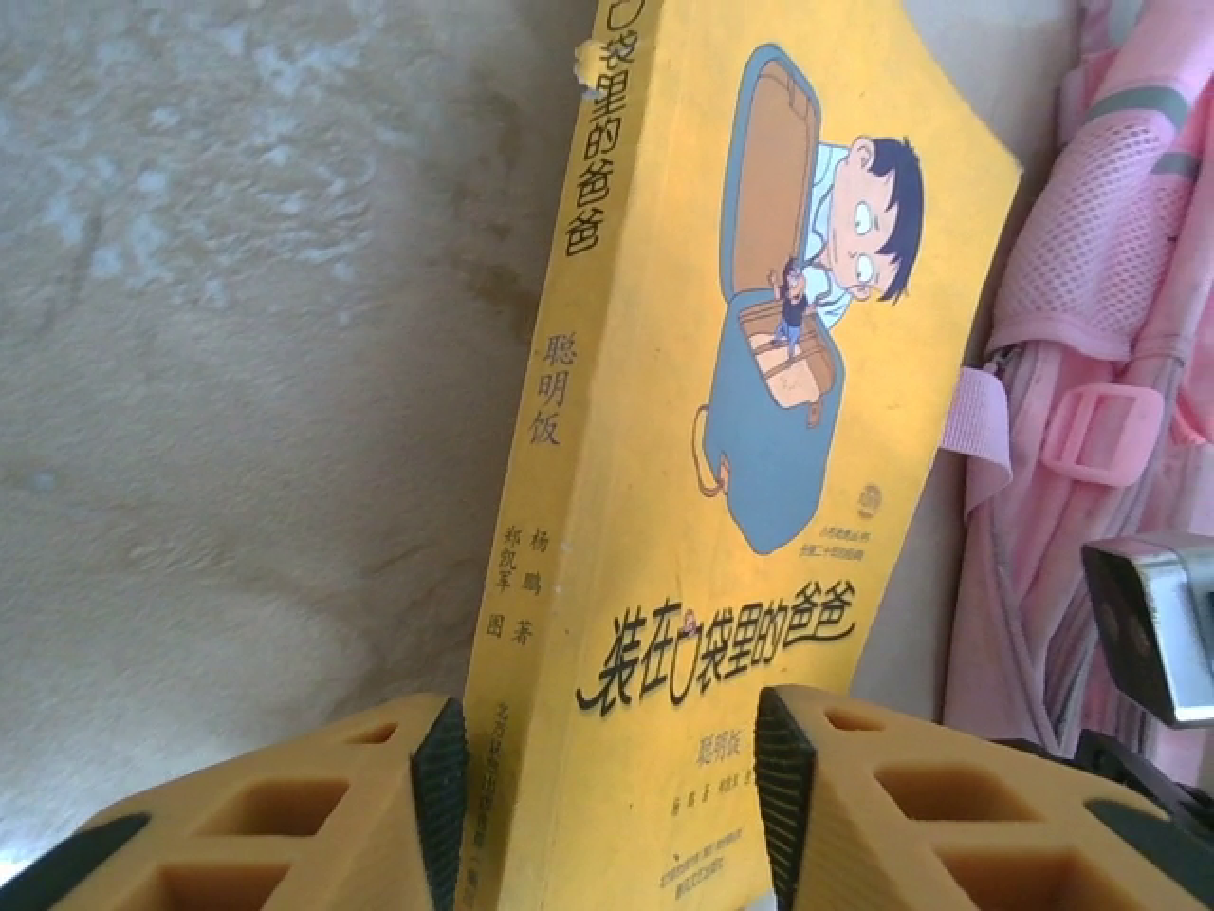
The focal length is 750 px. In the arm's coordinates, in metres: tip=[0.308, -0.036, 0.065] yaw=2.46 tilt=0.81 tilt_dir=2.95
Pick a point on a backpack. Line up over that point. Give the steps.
Backpack: pixel (1085, 422)
Going straight down, the gripper lands at: (576, 710)
Error right in the image: about 0.229 m
Error up in the image: about 0.026 m
Image right, in the arm's axes = (cos(yaw), sin(yaw)) = (cos(2.46), sin(2.46)) = (-0.777, 0.630)
Image up, in the arm's axes = (-sin(yaw), cos(yaw)) = (-0.630, -0.777)
Move = error right * image right + error up * image up = 0.229 * (-0.777, 0.630) + 0.026 * (-0.630, -0.777) = (-0.194, 0.124) m
Target = tip + move = (0.308, -0.036) + (-0.194, 0.124) = (0.114, 0.088) m
Length of the move = sqrt((-0.194)^2 + 0.124^2) = 0.230 m
Lined up before the move (within 0.02 m)? 0.230 >= 0.02, so no
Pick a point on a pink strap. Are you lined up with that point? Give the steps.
Pink strap: pixel (975, 431)
Going straight down, the gripper lands at: (576, 710)
Error right in the image: about 0.198 m
Error up in the image: about 0.024 m
Image right, in the arm's axes = (cos(yaw), sin(yaw)) = (cos(2.46), sin(2.46)) = (-0.777, 0.630)
Image up, in the arm's axes = (-sin(yaw), cos(yaw)) = (-0.630, -0.777)
Move = error right * image right + error up * image up = 0.198 * (-0.777, 0.630) + 0.024 * (-0.630, -0.777) = (-0.169, 0.106) m
Target = tip + move = (0.308, -0.036) + (-0.169, 0.106) = (0.139, 0.070) m
Length of the move = sqrt((-0.169)^2 + 0.106^2) = 0.199 m
Lined up (within 0.02 m)? 0.199 >= 0.02, so no
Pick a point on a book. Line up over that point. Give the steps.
Book: pixel (786, 200)
Going straight down, the gripper lands at: (576, 710)
Error right in the image: about 0.042 m
Error up in the image: about 0.071 m
Image right, in the arm's axes = (cos(yaw), sin(yaw)) = (cos(2.46), sin(2.46)) = (-0.777, 0.630)
Image up, in the arm's axes = (-sin(yaw), cos(yaw)) = (-0.630, -0.777)
Move = error right * image right + error up * image up = 0.042 * (-0.777, 0.630) + 0.071 * (-0.630, -0.777) = (-0.077, -0.029) m
Target = tip + move = (0.308, -0.036) + (-0.077, -0.029) = (0.231, -0.065) m
Length of the move = sqrt((-0.077)^2 + (-0.029)^2) = 0.082 m
Lined up before the move (within 0.02 m)? 0.082 >= 0.02, so no
